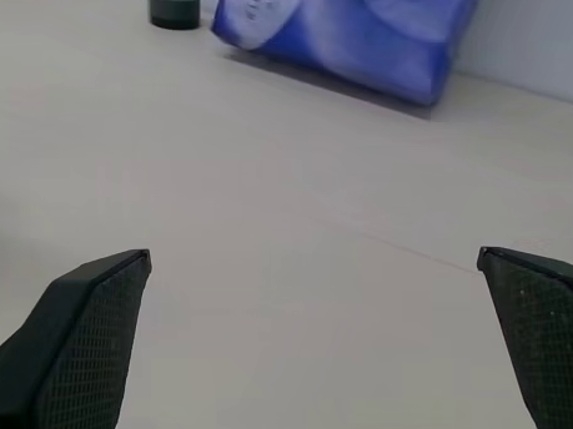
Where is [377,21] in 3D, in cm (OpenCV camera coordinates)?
(8.0, -17.0, 43.9)

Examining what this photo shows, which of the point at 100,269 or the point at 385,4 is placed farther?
the point at 385,4

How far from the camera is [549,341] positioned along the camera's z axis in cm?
8.0

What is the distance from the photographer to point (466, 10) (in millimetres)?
430

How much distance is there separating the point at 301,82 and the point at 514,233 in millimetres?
261

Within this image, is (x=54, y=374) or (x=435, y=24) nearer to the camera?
(x=54, y=374)

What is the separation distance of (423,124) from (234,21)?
207mm

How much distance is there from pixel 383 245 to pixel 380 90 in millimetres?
232

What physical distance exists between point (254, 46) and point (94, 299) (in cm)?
44.6

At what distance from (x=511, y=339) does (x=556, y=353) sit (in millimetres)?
15

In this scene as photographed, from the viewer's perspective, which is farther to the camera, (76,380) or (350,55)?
(350,55)

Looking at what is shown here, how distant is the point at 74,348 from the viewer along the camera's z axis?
0.213 feet

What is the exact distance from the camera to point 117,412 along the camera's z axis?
3.27 inches

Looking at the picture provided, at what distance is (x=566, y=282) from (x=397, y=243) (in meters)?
0.211

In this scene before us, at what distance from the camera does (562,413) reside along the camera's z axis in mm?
77

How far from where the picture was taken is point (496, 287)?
99mm

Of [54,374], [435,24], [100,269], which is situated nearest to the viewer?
[54,374]

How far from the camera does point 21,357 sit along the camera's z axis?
2.41 inches

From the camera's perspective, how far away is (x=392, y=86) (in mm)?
458

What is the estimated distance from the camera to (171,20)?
0.563 metres

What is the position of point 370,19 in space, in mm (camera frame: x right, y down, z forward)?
(74, -173, 440)

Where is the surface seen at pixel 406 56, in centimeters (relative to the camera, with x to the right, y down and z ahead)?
(10.7, -14.1, 44.4)

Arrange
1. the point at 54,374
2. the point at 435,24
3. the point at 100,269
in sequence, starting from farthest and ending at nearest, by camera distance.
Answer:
1. the point at 435,24
2. the point at 100,269
3. the point at 54,374
